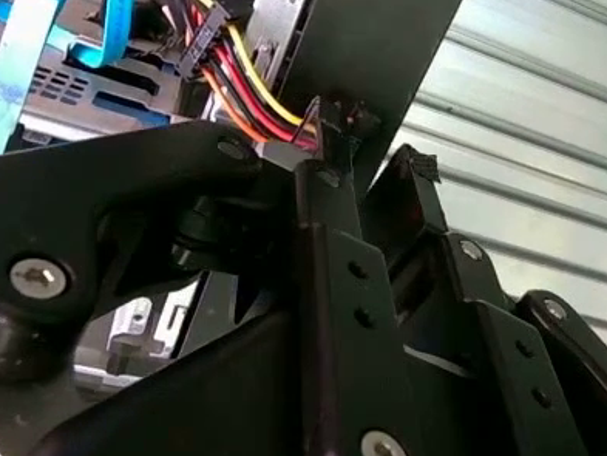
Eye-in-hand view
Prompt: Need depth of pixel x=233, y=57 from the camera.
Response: Approximately 15.4 centimeters

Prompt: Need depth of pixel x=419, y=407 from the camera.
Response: Approximately 8.5 centimeters

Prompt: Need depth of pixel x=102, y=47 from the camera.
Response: Approximately 21.4 centimeters

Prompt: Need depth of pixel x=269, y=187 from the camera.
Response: Approximately 12.0 centimeters

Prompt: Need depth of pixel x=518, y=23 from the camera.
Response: Approximately 33.8 centimeters

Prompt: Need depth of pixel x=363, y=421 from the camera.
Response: Approximately 6.9 centimeters

